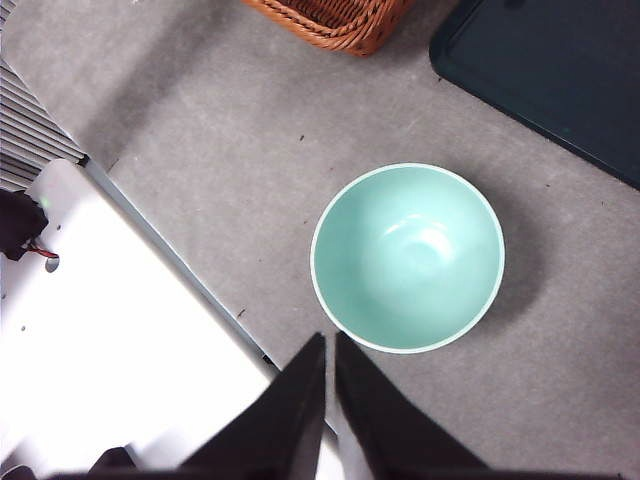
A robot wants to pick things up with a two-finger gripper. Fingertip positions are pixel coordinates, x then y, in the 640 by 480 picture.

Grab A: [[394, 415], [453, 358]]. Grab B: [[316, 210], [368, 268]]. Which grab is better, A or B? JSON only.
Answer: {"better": "B", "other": "finger_hits_object"}

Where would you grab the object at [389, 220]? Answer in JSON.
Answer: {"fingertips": [[333, 334], [388, 284]]}

